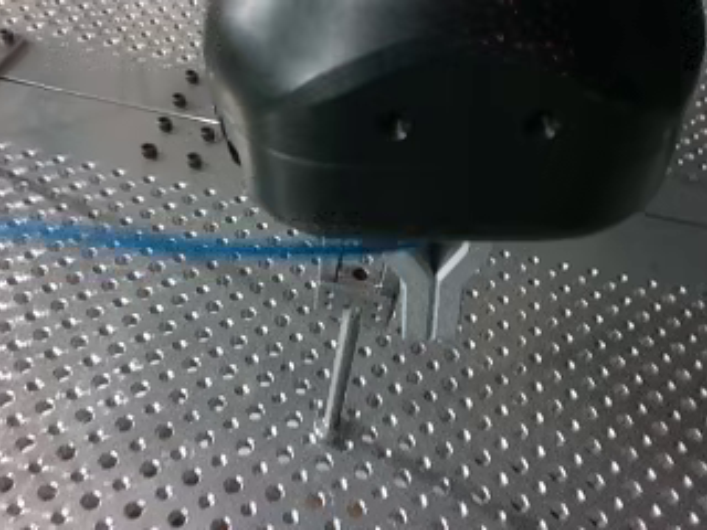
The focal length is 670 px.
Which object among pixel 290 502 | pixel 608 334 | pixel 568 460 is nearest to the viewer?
pixel 290 502

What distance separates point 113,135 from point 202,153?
0.200 feet

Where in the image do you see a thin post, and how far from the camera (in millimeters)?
[341,365], 296 millimeters

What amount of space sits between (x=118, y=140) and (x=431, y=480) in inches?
12.22

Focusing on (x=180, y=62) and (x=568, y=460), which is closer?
(x=568, y=460)

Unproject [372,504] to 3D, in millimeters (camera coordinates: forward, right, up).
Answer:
(319, 9, -115)

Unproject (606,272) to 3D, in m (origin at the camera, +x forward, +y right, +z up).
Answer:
(0.442, 0.168, -0.005)

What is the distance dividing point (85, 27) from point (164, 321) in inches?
11.92

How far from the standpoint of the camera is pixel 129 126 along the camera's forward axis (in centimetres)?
48.1

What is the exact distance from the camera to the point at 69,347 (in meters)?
0.358

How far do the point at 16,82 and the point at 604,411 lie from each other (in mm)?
455

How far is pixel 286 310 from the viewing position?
389 millimetres

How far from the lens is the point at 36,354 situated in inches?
13.93

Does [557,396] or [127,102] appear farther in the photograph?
[127,102]

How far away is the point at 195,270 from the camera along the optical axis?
402 millimetres

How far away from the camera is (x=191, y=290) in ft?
1.281

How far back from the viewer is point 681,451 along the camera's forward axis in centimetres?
36.2

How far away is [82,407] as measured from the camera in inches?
13.30
